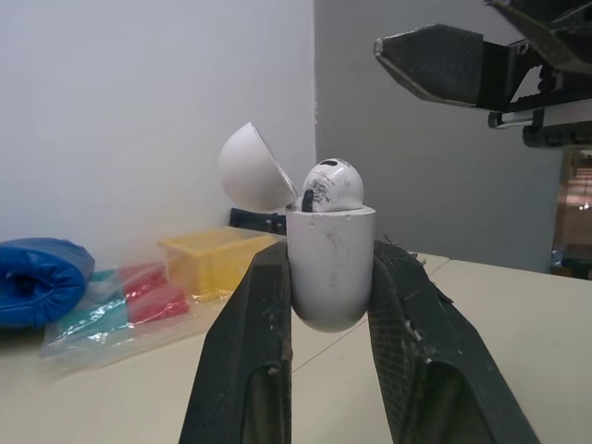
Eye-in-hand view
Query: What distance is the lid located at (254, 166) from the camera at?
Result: 8.1 centimetres.
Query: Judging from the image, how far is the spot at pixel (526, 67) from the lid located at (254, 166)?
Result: 13.6 centimetres.
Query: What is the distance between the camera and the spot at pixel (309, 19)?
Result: 92.2 centimetres.
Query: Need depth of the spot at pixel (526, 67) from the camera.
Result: 14.9 centimetres.
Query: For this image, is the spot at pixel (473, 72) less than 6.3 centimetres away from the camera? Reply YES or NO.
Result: NO.
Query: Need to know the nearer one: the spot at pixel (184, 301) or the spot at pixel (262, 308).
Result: The spot at pixel (262, 308).
